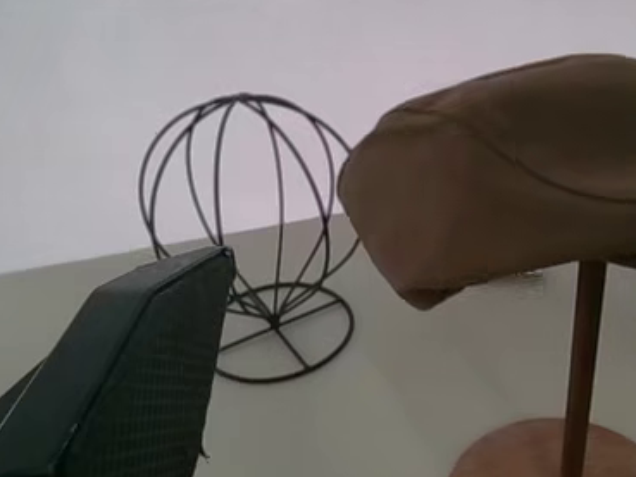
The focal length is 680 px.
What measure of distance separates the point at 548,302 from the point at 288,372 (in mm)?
220

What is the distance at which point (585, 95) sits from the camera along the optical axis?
0.757 ft

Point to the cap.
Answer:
[629,174]

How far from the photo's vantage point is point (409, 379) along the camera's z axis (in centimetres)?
49.9

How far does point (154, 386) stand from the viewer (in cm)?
7.6

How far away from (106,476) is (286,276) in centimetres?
57.5

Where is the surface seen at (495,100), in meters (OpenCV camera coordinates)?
(0.063, -0.049, 0.234)

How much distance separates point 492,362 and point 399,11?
1.365 ft

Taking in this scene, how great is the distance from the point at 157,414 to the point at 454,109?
183 millimetres

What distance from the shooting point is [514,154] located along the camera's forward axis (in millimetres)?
225

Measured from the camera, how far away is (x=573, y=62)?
24.2 cm

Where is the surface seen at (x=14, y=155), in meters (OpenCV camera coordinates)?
(-0.302, -0.084, 0.720)

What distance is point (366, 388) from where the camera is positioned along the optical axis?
19.54 inches

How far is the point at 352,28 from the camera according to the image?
2.398ft

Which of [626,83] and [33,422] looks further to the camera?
[626,83]

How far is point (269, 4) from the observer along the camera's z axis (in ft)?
2.304

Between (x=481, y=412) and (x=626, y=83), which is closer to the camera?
(x=626, y=83)
